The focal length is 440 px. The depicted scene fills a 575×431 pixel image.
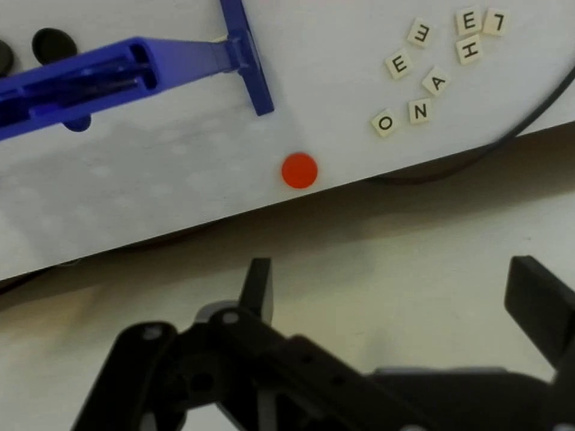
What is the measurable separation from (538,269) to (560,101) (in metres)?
0.30

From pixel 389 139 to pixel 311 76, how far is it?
0.09m

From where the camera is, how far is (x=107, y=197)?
408 mm

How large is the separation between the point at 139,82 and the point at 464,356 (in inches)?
9.25

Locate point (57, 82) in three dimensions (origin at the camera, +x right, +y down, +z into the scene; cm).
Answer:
(-6.9, -4.0, 13.7)

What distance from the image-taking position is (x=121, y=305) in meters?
0.44

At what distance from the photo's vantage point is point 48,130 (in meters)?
0.39

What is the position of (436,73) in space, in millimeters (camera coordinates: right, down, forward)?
(124, -118, 360)

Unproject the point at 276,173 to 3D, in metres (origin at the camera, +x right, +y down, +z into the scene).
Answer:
(-0.010, -0.038, 0.396)

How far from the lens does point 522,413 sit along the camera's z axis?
0.08 m

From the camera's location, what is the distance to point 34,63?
367mm

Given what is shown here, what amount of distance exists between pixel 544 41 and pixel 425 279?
21.8 centimetres

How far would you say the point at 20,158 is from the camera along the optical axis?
0.40m

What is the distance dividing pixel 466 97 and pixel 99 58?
31.9cm

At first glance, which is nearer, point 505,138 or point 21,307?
point 505,138

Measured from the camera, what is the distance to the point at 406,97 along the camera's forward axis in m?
0.37

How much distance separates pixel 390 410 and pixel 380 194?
1.505 feet

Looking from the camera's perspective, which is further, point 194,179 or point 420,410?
point 194,179

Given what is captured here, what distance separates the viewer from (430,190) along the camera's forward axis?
0.50m

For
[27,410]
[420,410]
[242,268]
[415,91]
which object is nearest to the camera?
[420,410]

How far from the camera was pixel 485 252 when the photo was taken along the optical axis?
36.5cm

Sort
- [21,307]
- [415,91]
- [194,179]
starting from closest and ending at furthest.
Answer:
1. [415,91]
2. [194,179]
3. [21,307]

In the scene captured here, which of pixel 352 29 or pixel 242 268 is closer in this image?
pixel 352 29
